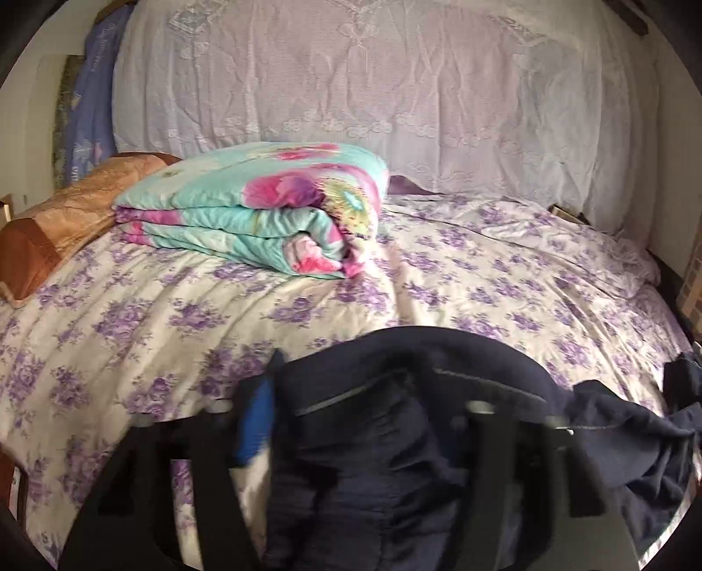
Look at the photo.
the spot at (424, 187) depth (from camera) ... 627 mm.
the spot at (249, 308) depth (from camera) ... 249 mm.
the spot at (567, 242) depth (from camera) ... 486 mm.
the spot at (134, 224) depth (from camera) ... 317 mm.
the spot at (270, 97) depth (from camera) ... 518 mm.
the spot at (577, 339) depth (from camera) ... 287 mm.
